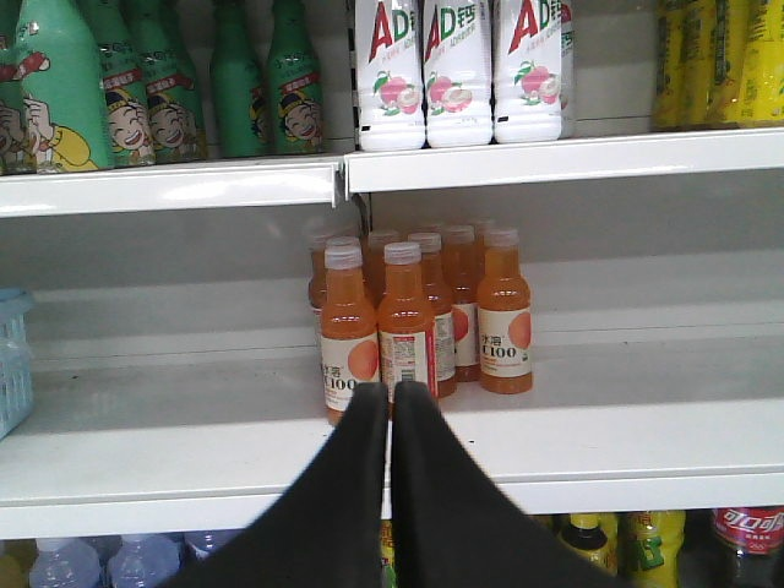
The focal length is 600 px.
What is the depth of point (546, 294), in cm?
86.3
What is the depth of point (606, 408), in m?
0.676
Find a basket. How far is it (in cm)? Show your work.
Location: (20, 386)
Edges: (16, 289), (16, 425)
Apparent size = 425 - 289 = 136 px
Real size ≈ 15.7 cm
Distance from the camera = focal length · real size / apparent size = 600 · 15.7 / 136 = 69.3 cm
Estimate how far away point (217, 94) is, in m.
0.751
